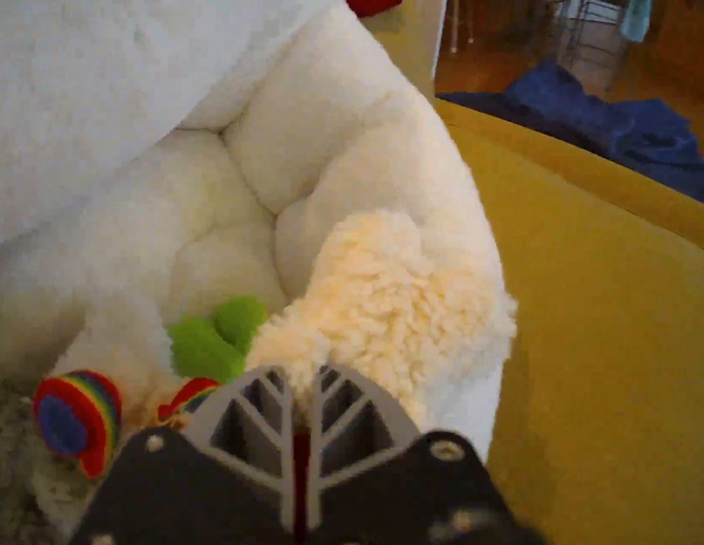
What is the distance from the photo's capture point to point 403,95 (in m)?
0.31

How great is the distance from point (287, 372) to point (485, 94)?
8.388ft

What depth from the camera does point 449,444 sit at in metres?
0.08

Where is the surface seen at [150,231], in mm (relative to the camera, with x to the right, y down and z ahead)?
(-137, -27, 268)

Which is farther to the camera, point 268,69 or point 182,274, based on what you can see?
point 268,69

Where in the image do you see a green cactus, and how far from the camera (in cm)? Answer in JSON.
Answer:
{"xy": [216, 337], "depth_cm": 22.5}

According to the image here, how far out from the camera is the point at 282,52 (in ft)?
0.97

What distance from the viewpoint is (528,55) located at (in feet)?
9.94

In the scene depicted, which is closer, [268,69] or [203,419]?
[203,419]

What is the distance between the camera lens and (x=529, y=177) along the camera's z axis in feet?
1.86

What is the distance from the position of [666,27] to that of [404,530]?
4.28 meters

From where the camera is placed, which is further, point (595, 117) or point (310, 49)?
point (595, 117)

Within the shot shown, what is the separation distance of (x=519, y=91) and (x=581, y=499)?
95.56 inches

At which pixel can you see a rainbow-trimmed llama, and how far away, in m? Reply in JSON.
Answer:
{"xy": [76, 416], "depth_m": 0.106}

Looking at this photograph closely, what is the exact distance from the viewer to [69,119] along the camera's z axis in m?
0.12

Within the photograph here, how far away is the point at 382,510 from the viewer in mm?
64

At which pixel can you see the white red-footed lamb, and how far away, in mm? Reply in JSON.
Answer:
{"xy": [386, 297], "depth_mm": 135}

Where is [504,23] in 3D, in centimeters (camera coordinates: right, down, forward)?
(125.2, -196.7, 311.9)

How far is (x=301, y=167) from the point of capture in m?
0.33

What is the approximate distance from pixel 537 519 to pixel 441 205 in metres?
0.22
